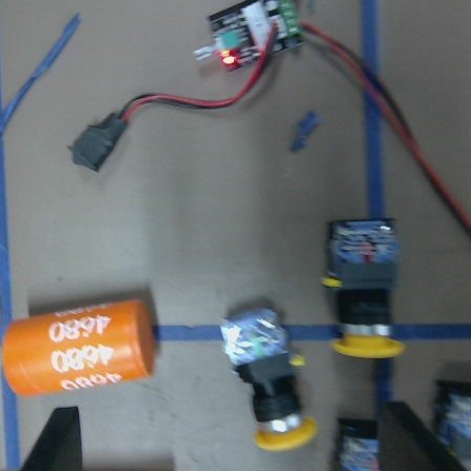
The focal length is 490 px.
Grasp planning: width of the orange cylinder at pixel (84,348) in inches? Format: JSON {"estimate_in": 1.8}
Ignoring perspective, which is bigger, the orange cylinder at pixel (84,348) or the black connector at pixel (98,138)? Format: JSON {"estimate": "orange cylinder"}
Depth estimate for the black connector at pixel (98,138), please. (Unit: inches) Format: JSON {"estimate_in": 11.8}
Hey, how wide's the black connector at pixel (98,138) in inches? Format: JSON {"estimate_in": 0.8}
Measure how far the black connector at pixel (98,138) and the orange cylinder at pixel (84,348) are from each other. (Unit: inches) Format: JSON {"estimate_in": 4.9}
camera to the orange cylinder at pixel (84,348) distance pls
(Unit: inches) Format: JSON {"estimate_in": 10.8}
